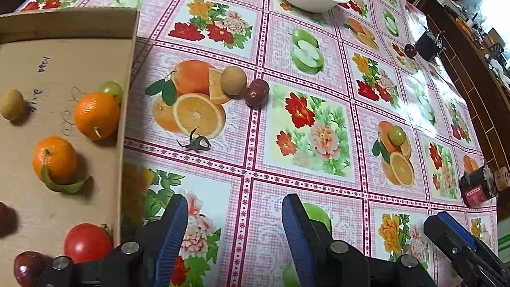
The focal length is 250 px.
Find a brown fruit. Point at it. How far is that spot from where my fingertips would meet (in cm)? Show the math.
Where the fingertips would meet: pixel (234, 200), depth ≈ 13.1 cm
Brown fruit: pixel (233, 80), depth ≈ 21.8 cm
Forward = object depth − fingertip depth = 21.8 − 13.1 = 8.7 cm
Right of the fingertips ≈ -0.1 cm
Down from the fingertips ≈ -8.6 cm
Distance = √(forward² + right² + down²) = √(8.7² + (-0.1)² + (-8.6)²) = 12.2 cm
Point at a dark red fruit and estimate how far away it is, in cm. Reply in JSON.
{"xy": [257, 93], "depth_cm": 22.2}
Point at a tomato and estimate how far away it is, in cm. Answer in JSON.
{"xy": [87, 242], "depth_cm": 11.2}
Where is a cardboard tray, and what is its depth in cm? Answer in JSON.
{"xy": [46, 62], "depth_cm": 18.8}
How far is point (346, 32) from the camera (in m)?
0.354
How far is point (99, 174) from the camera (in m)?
0.159
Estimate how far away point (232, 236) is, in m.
0.169
